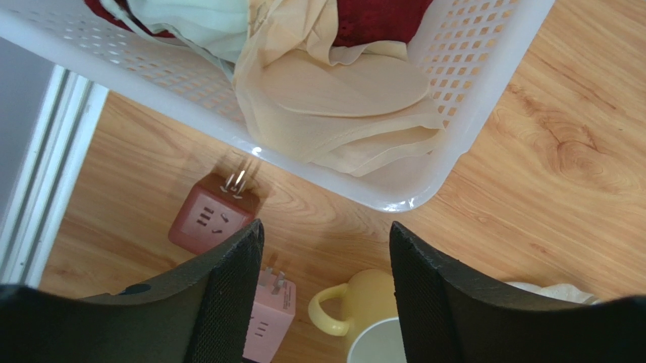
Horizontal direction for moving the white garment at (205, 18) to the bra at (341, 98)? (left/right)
right
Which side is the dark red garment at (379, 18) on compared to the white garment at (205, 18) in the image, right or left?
right
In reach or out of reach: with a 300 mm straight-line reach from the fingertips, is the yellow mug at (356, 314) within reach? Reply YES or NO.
YES
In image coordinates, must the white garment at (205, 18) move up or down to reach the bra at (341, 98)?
down
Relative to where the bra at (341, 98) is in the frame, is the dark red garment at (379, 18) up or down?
up
